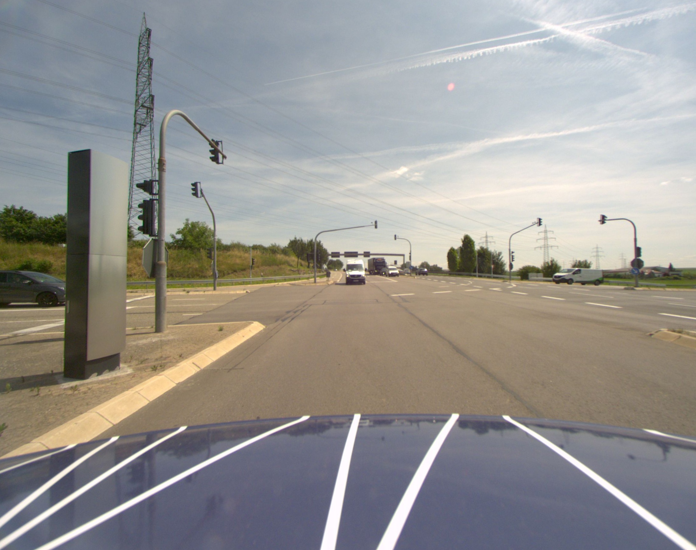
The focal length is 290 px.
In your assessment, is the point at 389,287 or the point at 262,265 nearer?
the point at 389,287

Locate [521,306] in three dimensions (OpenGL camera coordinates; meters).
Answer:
(7.18, -1.29, -11.75)

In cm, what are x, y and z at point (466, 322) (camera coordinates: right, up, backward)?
(349, -140, -843)

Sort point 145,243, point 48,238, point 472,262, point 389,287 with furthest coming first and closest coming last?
point 472,262 > point 48,238 > point 389,287 > point 145,243

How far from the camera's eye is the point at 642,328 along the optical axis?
747 cm

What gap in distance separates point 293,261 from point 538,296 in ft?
144

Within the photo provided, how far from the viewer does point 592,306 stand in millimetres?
12054

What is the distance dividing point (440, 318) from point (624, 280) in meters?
48.8

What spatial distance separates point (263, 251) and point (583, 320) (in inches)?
1774

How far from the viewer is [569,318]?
8.76m

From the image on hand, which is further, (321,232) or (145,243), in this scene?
(321,232)

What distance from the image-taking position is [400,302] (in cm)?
1375

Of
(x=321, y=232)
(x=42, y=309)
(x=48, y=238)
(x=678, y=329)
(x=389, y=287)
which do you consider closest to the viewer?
(x=678, y=329)

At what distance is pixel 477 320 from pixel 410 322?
2050mm

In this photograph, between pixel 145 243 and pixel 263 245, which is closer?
pixel 145 243

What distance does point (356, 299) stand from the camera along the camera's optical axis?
1594cm

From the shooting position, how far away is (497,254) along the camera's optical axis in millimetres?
54383

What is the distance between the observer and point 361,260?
102 ft

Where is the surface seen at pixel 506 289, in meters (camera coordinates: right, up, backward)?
(11.57, -1.07, -20.76)

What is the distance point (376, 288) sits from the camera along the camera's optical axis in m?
23.8

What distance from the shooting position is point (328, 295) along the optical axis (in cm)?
1861

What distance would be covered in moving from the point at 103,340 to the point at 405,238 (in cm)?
4303

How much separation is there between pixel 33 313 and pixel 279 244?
41808mm
